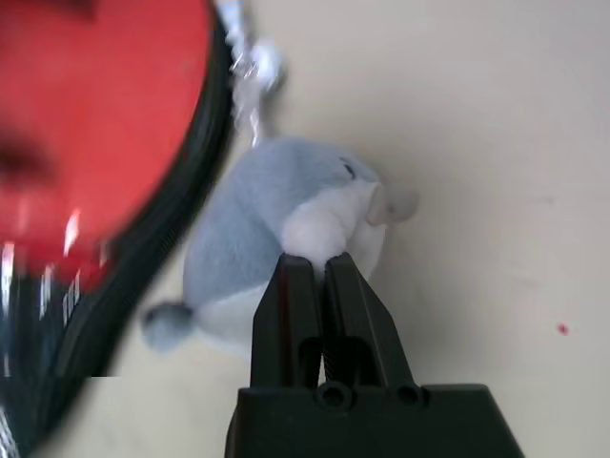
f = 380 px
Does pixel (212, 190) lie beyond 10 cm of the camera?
yes
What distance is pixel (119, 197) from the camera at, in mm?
197 mm
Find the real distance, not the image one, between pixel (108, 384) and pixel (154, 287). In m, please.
0.059 m
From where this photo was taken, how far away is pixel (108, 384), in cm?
20.4 cm
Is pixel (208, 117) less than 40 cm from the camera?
yes
